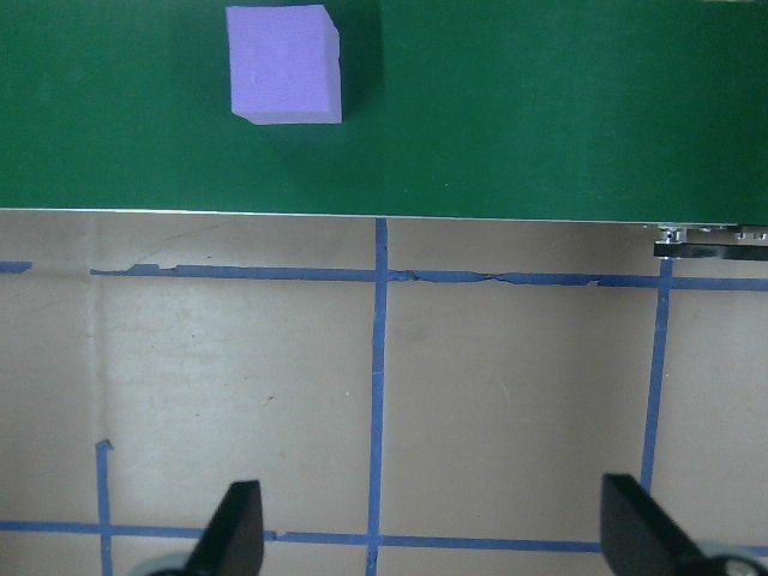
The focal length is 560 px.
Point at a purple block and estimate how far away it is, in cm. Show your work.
Location: (283, 48)
Edge pixels: (231, 66), (337, 63)
Apparent size = √((337 - 231)² + (66 - 63)²) = 106 px
Real size ≈ 6.6 cm
Distance from the camera = focal length · real size / apparent size = 560 · 6.6 / 106 = 34.9 cm
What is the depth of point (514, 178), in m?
0.388
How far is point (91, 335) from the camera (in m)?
0.491
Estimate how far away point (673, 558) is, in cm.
10.9
